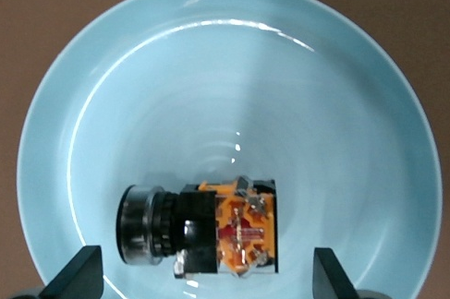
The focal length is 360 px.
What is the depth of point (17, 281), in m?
0.198
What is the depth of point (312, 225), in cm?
16.4
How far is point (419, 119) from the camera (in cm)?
14.3
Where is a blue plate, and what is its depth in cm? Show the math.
Position in the image: (207, 79)
Edge pixels: (18, 164), (438, 164)
Span in pixels = 438 - 18 = 420 px
Physical span ~ 18.6 cm
Distance from the camera = focal length * physical span / span in pixels = 360 * 18.6 / 420 = 15.9 cm
